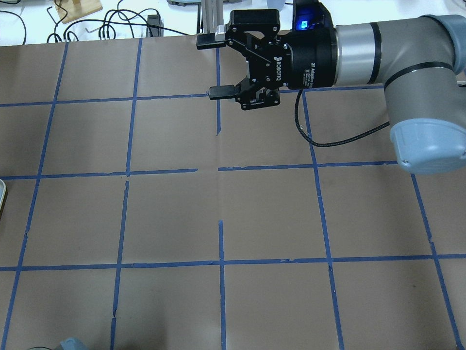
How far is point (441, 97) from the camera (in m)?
0.364
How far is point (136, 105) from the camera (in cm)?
98.3
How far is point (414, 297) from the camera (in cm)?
73.8
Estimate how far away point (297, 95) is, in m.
0.968
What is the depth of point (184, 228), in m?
0.827
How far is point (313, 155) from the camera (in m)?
0.888
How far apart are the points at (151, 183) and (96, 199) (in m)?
0.145
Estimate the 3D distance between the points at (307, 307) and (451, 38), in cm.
57.1
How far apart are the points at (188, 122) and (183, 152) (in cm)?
9.4
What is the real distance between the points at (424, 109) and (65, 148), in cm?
85.1
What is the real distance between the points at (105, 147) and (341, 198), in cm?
63.3
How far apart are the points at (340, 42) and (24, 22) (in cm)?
128.6
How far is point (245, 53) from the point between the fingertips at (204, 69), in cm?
7.0
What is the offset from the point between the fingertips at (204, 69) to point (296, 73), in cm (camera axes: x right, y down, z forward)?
11.6, 2.0, -4.8
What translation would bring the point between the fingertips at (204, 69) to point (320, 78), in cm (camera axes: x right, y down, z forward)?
14.7, 2.6, -4.5
